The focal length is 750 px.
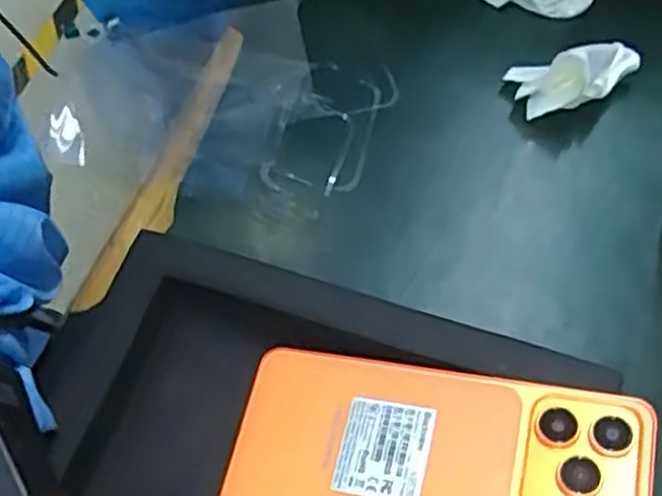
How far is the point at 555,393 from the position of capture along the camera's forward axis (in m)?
0.29

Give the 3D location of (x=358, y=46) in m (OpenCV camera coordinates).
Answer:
(0.016, -0.110, 0.433)

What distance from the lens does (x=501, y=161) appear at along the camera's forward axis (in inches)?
15.65

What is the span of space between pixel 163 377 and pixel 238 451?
46 millimetres

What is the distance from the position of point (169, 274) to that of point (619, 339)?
21.1 centimetres

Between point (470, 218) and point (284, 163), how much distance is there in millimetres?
98

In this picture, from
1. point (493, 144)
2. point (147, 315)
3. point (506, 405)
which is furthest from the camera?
point (493, 144)

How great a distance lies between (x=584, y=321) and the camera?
353mm

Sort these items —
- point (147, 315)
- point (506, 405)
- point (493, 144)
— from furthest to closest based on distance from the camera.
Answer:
point (493, 144)
point (147, 315)
point (506, 405)

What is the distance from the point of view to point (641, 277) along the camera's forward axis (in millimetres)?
363

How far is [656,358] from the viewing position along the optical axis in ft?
1.12

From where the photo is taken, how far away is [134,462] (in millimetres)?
302

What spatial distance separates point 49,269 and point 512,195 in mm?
223

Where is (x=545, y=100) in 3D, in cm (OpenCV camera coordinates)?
(11.4, -7.7, 40.2)

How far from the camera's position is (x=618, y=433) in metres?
0.28

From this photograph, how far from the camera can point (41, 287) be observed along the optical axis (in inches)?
12.47

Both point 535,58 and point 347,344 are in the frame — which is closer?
point 347,344

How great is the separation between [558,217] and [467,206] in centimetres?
4.8

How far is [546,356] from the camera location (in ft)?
1.01

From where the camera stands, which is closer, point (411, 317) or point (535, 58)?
point (411, 317)

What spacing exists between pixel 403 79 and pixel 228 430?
0.22 m

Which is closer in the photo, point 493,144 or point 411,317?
point 411,317

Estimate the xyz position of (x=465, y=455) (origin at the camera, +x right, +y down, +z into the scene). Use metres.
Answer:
(0.053, 0.081, 0.284)
